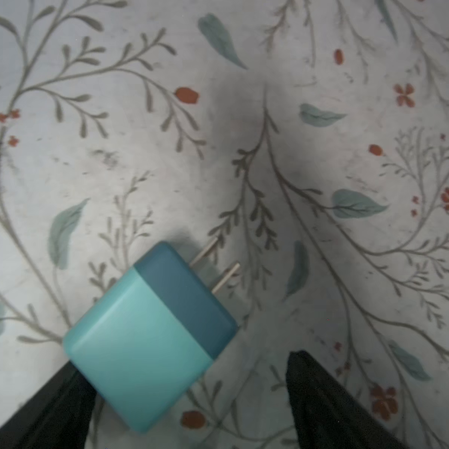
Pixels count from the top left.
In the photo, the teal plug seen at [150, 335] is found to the left of the gripper.
